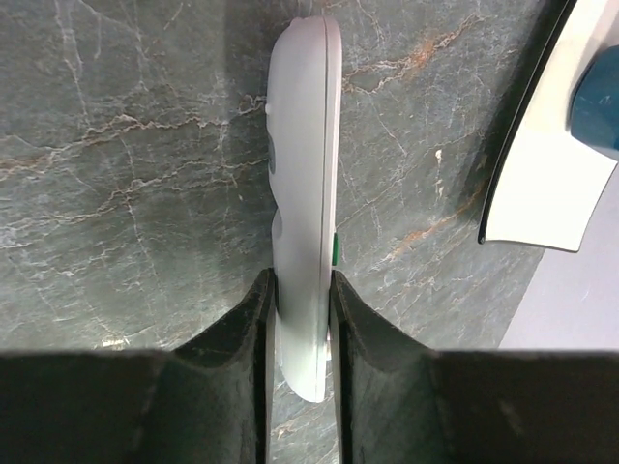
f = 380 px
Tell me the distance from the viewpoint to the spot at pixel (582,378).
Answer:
3.3 cm
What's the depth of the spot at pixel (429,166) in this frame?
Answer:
20.0 cm
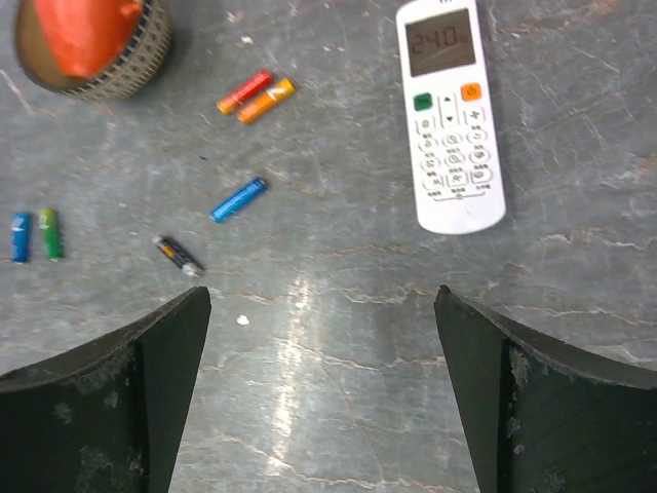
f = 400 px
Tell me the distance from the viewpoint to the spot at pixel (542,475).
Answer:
8.0 cm
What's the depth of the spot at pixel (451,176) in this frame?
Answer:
21.8 cm
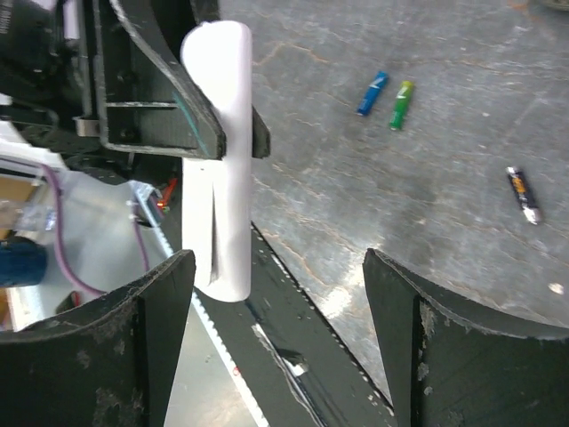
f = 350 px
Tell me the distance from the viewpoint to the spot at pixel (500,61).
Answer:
27.0 cm
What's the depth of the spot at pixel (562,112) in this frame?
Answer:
24.3 cm
